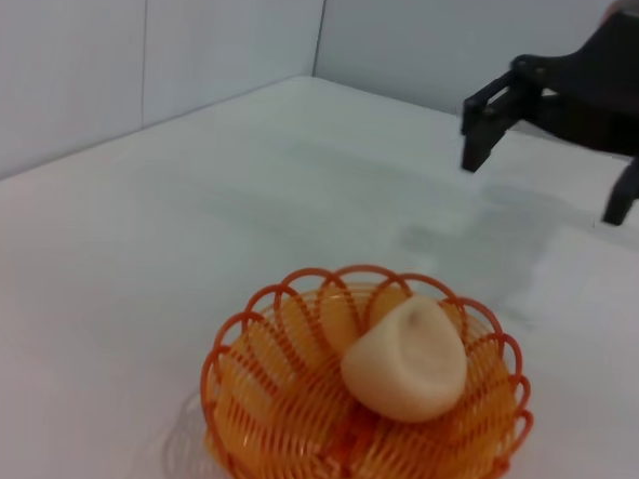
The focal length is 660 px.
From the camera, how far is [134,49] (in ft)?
1.872

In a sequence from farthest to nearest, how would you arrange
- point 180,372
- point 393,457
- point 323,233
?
point 323,233
point 180,372
point 393,457

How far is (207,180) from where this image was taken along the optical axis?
55.0cm

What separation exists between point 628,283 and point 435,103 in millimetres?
432

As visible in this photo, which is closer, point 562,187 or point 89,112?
point 89,112

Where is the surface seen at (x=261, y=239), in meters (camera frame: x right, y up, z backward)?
(-0.042, 0.000, -0.476)

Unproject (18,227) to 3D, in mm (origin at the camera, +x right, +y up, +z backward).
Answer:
(-196, 8, -430)

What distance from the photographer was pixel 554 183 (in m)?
0.700

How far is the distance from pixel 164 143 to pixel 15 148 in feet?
0.471

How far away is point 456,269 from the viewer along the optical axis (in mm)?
490

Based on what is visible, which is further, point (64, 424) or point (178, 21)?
point (178, 21)

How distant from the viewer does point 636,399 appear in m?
0.389

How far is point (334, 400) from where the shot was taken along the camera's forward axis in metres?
0.313

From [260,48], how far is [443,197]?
1.016 ft

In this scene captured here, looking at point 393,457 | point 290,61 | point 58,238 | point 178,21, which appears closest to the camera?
point 393,457

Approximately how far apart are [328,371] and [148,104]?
38.5 centimetres

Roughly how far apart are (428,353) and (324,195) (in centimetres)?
28.1

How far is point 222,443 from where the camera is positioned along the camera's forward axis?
0.247m

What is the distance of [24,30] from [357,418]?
35.3cm

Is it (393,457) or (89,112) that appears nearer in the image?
(393,457)

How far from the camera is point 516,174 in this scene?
70.4cm

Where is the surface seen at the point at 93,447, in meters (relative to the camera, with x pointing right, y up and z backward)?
(-0.098, -0.090, -0.286)

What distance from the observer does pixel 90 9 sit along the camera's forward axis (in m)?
0.507
